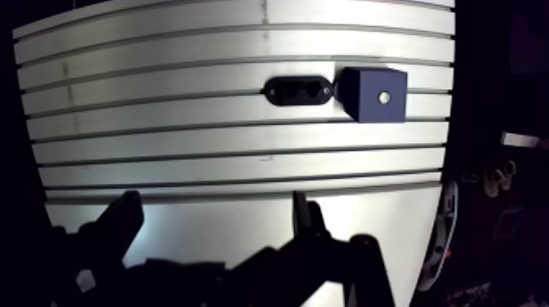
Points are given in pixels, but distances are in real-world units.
Tell me the distance between the point at (80,179) and the point at (154,140). Tell me briefly.

I get 18.1 cm.

I want to know how far the point at (154,140) is from the camera. Tell me briefly.

49.3 cm or so.

Give me the direct distance from the point at (480,236) to the point at (247,87). Tell me briefly.

220.4 cm

